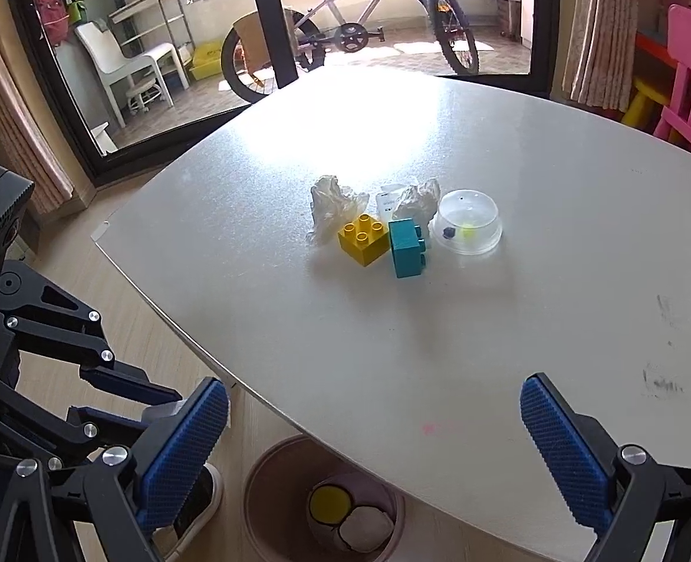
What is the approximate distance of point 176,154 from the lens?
1.450 m

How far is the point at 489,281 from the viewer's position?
258 millimetres

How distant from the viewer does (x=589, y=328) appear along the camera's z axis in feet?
0.707

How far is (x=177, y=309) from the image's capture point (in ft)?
0.983

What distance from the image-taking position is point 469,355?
0.739 ft

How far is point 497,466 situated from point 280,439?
0.567 meters

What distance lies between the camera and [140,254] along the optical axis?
1.194 feet

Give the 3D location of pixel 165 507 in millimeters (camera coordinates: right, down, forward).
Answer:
(-45, 55, 68)

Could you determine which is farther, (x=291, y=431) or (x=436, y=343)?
(x=291, y=431)

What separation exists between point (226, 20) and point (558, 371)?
3160 mm

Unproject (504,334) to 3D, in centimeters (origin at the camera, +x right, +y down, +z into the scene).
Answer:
(10.8, 3.7, 22.9)

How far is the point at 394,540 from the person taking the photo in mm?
340

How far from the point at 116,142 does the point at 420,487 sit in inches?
102.24

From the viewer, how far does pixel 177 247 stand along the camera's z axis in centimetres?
35.5

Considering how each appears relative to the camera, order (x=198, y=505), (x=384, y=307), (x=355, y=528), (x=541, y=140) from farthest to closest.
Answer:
(x=198, y=505), (x=355, y=528), (x=541, y=140), (x=384, y=307)

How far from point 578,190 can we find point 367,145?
24.4cm

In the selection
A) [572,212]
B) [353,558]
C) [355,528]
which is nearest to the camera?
[572,212]

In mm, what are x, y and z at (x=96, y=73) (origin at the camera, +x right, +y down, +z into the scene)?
(-1741, -1404, 1746)

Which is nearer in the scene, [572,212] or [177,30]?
[572,212]

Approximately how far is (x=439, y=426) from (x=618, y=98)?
143.4 centimetres

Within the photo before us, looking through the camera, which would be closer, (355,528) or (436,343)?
(436,343)

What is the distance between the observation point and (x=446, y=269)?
0.896 ft

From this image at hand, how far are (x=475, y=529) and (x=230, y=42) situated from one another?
1832mm
